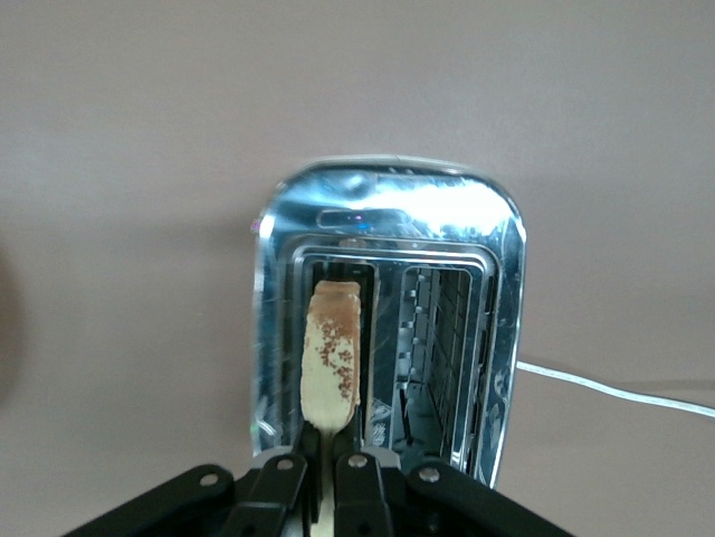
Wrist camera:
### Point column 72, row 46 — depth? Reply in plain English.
Point column 72, row 46 sits about 38.9cm away.

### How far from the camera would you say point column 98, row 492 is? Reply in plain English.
47.3cm or so.

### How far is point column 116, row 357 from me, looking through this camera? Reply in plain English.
The depth is 44.3cm.

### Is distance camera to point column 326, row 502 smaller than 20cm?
yes

